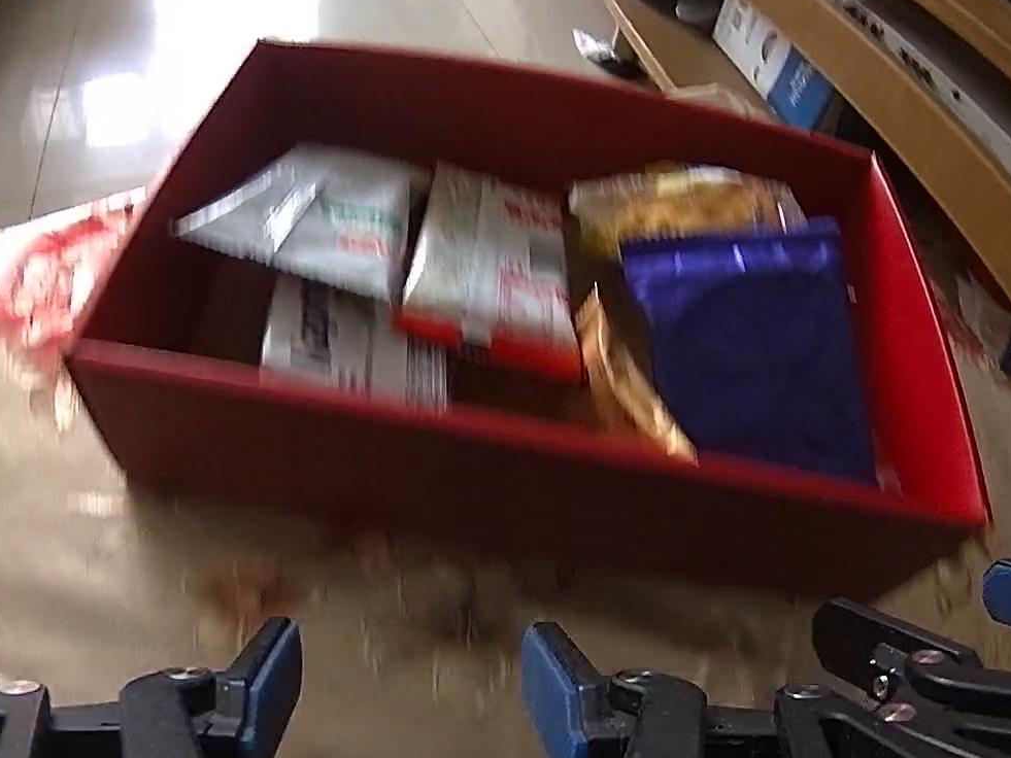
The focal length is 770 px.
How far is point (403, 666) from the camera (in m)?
0.23
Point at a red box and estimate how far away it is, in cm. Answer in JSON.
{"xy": [507, 466], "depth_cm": 19.7}
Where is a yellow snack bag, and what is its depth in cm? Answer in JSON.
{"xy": [675, 207], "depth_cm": 25.0}
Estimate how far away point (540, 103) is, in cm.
28.8
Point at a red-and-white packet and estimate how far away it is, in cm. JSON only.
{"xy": [490, 270], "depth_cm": 26.0}
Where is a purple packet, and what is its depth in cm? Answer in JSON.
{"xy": [747, 352], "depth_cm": 22.1}
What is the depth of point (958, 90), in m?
0.40
